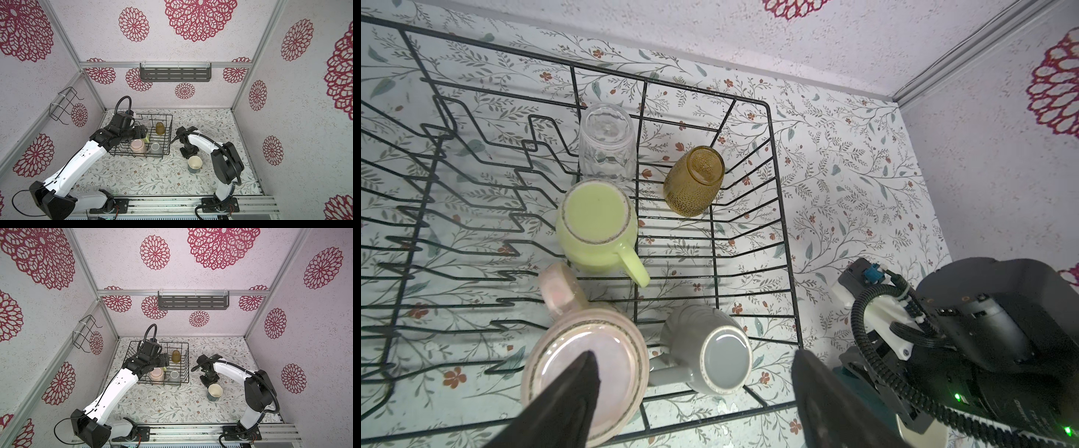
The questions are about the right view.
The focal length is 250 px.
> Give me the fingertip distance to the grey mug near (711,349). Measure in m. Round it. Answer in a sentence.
Distance from the claw tips to the grey mug near (711,349) is estimated at 0.14 m.
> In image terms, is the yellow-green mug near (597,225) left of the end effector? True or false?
true
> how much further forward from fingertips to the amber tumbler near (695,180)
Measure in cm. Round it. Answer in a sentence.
The forward distance from the fingertips along the gripper's pointing direction to the amber tumbler near (695,180) is 22 cm.
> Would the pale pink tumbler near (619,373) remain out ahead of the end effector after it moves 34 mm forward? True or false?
true
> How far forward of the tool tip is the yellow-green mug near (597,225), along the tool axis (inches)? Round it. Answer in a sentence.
Depth-wise, along the approach, the yellow-green mug near (597,225) lies in front of the fingers by 5 in.
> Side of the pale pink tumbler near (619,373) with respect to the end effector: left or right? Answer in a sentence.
In this image, the pale pink tumbler near (619,373) sits on the gripper's left.
